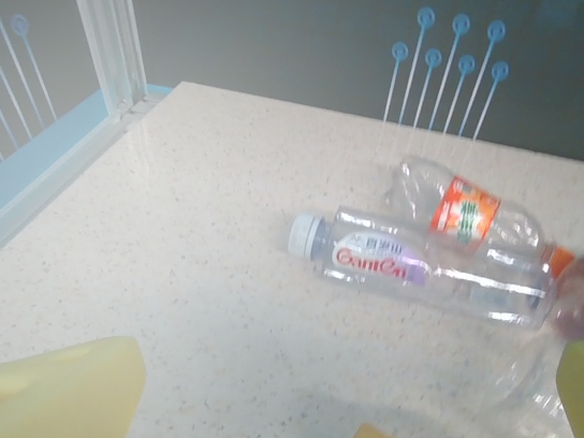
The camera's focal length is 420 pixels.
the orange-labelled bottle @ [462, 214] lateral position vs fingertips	0.085 metres right
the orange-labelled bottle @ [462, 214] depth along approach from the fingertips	0.217 metres
